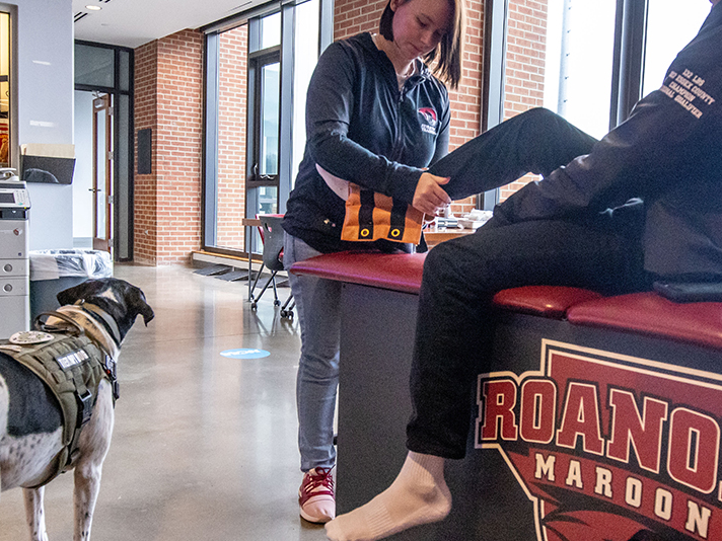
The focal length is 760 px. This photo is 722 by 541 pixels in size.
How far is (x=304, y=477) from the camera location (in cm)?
235

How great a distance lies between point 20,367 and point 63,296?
0.44 m

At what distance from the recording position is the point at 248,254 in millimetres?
8042

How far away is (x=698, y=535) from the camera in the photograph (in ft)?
3.56

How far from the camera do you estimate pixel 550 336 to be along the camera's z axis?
1.31 m

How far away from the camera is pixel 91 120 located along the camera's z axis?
12.7 meters

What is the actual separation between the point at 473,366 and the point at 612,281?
343 mm

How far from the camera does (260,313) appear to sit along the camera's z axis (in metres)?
6.61

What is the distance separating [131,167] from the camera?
11.3 meters

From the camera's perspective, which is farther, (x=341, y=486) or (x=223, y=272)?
(x=223, y=272)

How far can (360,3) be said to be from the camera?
6867 mm

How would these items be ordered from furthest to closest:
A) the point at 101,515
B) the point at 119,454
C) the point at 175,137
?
the point at 175,137
the point at 119,454
the point at 101,515

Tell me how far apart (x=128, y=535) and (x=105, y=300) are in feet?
2.39

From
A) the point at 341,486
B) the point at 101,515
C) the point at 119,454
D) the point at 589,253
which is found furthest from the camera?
the point at 119,454

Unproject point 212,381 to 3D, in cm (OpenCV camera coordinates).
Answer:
(-79, 60, 402)

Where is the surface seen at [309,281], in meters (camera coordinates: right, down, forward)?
(-0.15, 0.03, 2.20)

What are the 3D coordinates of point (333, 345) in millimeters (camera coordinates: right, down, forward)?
(-81, 225, 2221)

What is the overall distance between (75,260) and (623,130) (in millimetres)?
4319

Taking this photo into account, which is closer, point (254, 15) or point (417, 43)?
point (417, 43)

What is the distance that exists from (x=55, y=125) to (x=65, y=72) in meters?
0.37

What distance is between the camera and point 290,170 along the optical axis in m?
9.06

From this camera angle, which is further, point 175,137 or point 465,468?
point 175,137

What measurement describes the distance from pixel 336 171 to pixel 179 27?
931 centimetres
